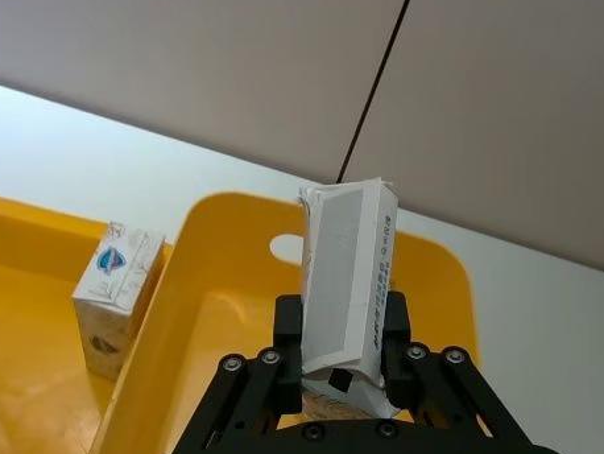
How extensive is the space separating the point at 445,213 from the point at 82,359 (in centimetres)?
36.8

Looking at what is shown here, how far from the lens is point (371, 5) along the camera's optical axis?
0.40 metres

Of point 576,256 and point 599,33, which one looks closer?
point 599,33

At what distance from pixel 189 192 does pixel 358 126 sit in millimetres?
169

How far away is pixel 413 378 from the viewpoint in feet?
0.49

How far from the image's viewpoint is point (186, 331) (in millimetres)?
391

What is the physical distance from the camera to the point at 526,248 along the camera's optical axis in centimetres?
54.7

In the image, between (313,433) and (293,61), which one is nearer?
(313,433)

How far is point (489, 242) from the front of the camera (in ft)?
1.79

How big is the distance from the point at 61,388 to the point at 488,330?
363 mm

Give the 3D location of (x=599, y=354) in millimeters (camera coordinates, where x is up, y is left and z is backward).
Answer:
(-124, -291, -488)

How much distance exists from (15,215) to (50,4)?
202 millimetres

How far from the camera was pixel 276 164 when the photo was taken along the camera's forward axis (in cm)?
54.0

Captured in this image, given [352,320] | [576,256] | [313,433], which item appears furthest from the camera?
[576,256]

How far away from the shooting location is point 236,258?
0.40 metres

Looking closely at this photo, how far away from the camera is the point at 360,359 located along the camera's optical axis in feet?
0.50

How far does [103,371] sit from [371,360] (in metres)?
0.26

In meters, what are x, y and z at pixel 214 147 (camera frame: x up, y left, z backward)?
(0.081, 0.089, -0.537)

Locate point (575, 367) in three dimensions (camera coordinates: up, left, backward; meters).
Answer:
(-0.133, -0.259, -0.472)

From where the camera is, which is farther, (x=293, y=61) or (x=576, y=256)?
(x=576, y=256)

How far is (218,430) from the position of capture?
137mm

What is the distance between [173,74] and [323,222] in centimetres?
35.4

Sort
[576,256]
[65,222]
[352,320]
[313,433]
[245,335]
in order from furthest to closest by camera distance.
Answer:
1. [576,256]
2. [245,335]
3. [65,222]
4. [352,320]
5. [313,433]
